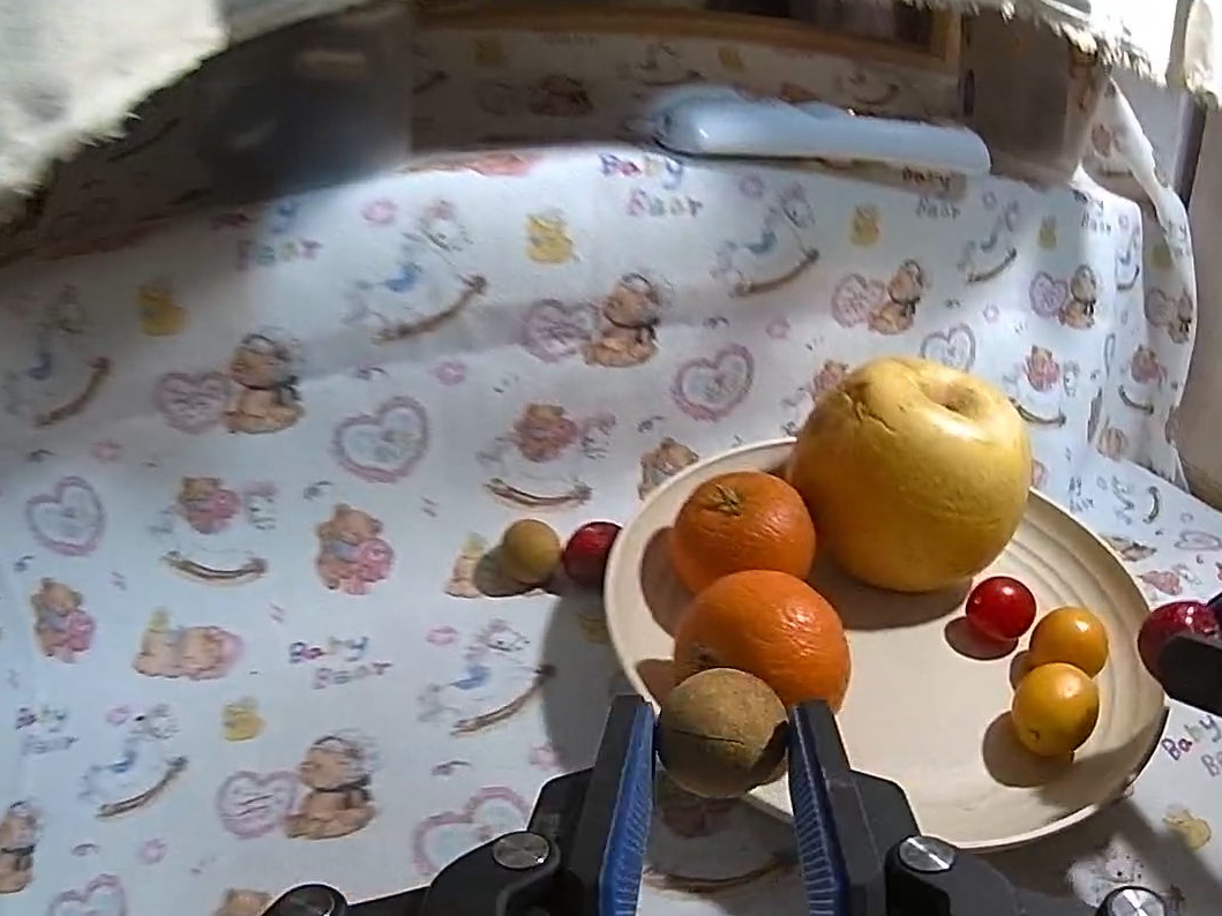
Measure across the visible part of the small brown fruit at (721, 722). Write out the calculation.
Real size ≈ 2.3 cm
Edge pixels: (721, 668), (721, 798)
Apparent size = 798 - 668 = 130 px
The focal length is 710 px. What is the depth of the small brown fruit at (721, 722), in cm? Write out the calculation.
Depth = focal length * real size / apparent size = 710 * 2.3 / 130 = 12.6 cm
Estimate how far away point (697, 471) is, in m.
0.28
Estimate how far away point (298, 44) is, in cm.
15.2
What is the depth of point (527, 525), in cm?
25.2
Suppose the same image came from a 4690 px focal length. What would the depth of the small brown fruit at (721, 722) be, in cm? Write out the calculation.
Depth = focal length * real size / apparent size = 4690 * 2.3 / 130 = 83.0 cm
